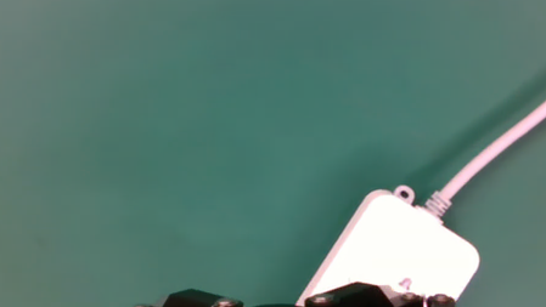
sensor-to-surface at 429,7 distance	341 millimeters
the surface at 234,118 camera depth	348 millimeters
the surface at 459,195 camera distance	343 millimeters
the surface at 287,123 range from camera	347 millimeters
depth at the surface at 161,283	352 millimeters
range the surface at 234,118 to the surface at 326,49	73 millimeters
the surface at 192,189 camera range	350 millimeters
